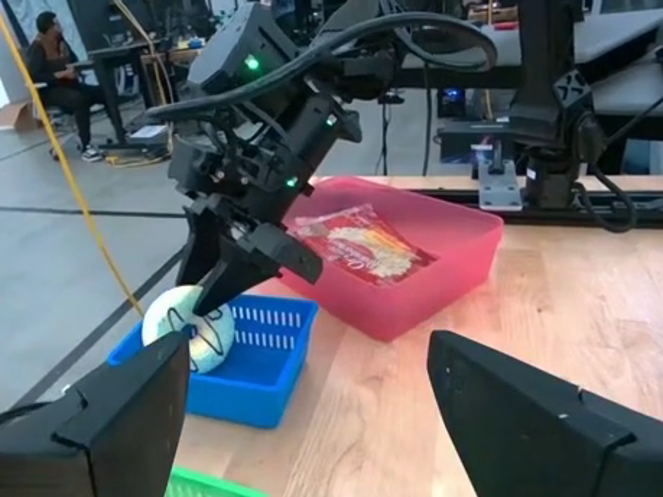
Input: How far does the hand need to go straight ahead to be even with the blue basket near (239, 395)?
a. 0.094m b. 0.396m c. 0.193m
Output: c
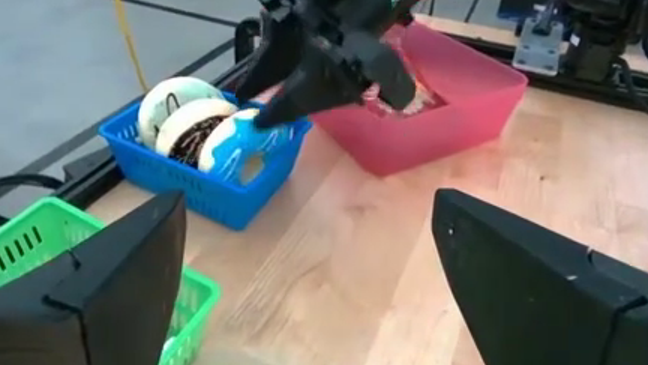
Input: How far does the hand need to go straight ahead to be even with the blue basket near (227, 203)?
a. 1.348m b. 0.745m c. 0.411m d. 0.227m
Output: d
